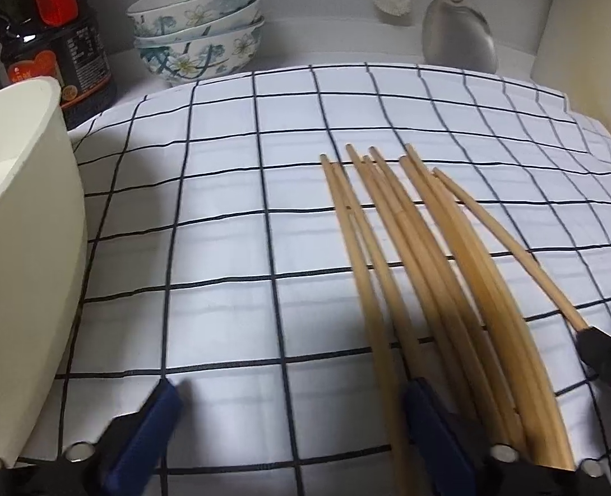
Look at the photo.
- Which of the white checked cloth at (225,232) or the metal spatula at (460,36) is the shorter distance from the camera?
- The white checked cloth.
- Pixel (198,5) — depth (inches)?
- Around 7.9 in.
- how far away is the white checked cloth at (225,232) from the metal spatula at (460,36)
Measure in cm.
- Around 30.2 cm.
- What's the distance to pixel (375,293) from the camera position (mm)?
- Around 144 mm.
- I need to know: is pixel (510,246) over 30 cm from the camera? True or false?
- False.
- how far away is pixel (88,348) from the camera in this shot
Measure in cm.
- Around 12.2 cm.
